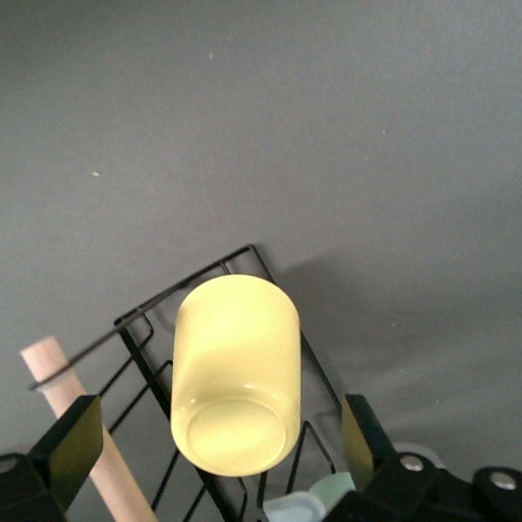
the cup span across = 2.4 inches
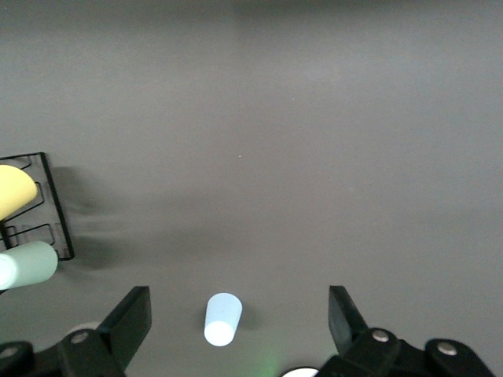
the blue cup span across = 2.7 inches
